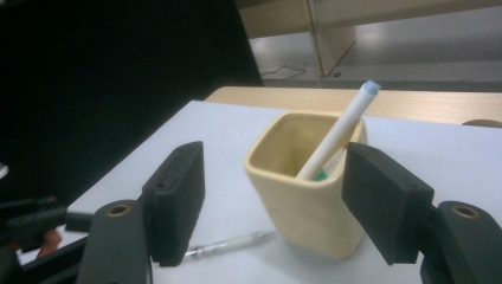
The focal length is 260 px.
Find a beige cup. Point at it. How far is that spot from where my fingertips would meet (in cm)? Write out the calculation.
Where the fingertips would meet: pixel (270, 157), depth ≈ 11.2 cm
Beige cup: pixel (314, 220), depth ≈ 19.9 cm
Forward = object depth − fingertip depth = 19.9 − 11.2 = 8.7 cm
Right of the fingertips ≈ 4.1 cm
Down from the fingertips ≈ 5.5 cm
Straight-line distance = √(forward² + right² + down²) = √(8.7² + 4.1² + 5.5²) = 11.1 cm
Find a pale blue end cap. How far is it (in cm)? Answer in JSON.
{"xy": [372, 86], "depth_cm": 18.6}
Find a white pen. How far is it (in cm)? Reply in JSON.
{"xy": [257, 238], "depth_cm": 28.0}
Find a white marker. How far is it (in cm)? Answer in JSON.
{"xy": [349, 117], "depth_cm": 19.8}
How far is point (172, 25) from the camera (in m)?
1.306
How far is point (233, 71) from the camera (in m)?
1.486
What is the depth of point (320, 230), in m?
0.206
